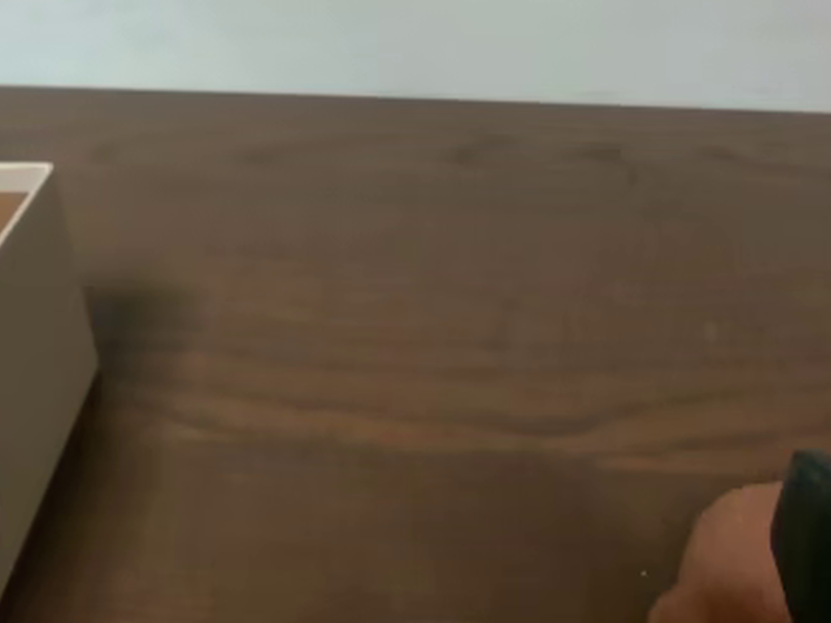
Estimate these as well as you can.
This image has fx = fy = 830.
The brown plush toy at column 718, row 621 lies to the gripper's right.
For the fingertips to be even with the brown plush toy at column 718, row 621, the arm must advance 7.9 centimeters.
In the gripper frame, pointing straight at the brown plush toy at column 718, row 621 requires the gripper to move down.
